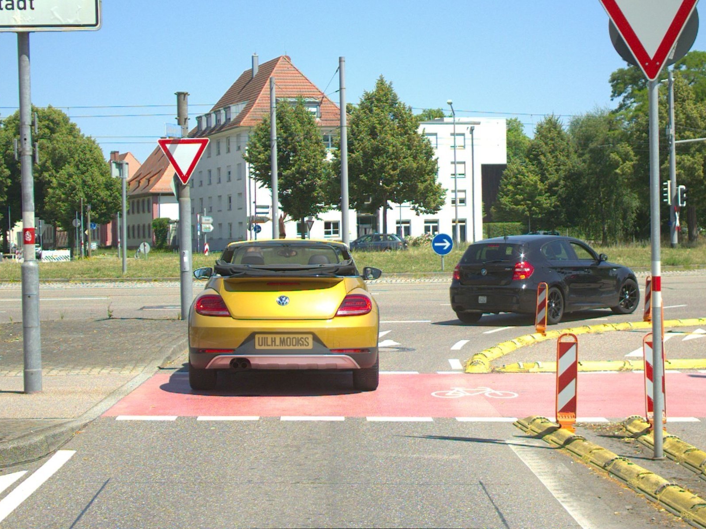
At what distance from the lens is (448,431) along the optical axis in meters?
11.7

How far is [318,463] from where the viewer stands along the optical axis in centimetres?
1007

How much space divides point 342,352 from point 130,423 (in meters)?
2.21

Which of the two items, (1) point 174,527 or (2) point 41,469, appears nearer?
(1) point 174,527

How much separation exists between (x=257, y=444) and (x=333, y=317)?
8.96ft

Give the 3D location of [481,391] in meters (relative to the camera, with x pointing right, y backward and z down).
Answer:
(1.23, -14.46, 1.21)

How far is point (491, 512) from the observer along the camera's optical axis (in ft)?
27.3

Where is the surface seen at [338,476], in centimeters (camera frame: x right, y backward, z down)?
(-9, -939, 131)

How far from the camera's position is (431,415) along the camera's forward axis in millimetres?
12693

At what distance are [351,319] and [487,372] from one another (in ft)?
9.73

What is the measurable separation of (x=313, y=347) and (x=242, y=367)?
2.19 feet

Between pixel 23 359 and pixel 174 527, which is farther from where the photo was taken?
pixel 23 359

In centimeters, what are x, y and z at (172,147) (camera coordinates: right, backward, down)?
(-286, -2399, -184)

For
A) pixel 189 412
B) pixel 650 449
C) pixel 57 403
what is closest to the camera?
pixel 650 449

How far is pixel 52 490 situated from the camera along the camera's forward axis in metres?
8.84

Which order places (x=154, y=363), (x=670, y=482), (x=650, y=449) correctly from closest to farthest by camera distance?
(x=670, y=482)
(x=650, y=449)
(x=154, y=363)

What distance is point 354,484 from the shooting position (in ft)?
30.0

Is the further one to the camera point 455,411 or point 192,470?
point 455,411

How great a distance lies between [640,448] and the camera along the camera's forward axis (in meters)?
10.7

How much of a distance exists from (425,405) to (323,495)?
476 cm

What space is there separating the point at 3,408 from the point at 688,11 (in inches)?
270

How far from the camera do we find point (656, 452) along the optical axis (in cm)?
1056

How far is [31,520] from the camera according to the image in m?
7.95
